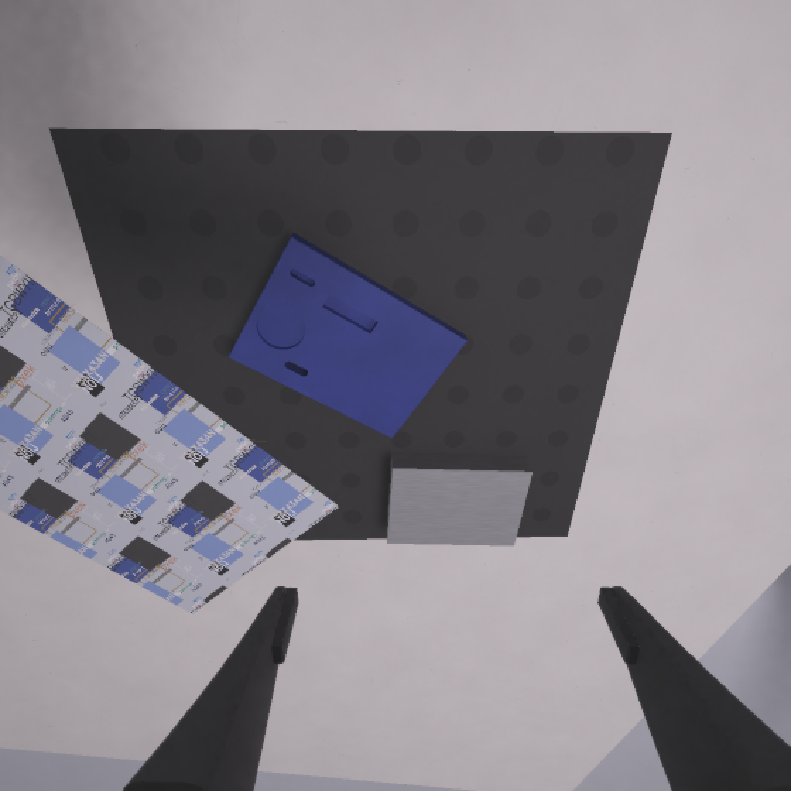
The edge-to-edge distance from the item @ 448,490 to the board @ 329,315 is 2.1 cm.
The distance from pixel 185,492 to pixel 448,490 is 21.9 cm.
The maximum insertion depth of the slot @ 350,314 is 0.5 cm.
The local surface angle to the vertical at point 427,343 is 90 deg.
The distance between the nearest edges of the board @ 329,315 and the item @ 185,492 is 5.2 cm.
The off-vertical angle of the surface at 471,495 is 90 deg.
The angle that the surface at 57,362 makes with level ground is 0 deg.
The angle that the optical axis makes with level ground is 58 deg.
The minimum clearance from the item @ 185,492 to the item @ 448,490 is 4.2 cm.
